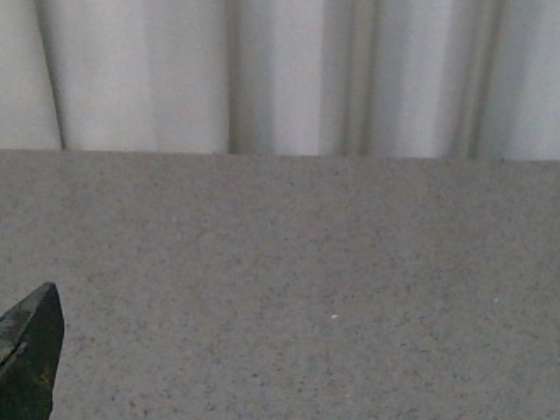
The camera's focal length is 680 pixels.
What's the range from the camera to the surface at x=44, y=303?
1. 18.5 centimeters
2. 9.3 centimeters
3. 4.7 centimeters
2
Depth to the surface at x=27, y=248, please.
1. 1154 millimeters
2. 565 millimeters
2
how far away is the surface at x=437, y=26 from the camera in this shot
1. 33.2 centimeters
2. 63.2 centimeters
2
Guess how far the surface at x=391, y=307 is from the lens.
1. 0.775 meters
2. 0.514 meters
2
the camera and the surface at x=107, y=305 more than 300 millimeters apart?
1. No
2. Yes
2
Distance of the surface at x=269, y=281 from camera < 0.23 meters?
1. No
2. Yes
1
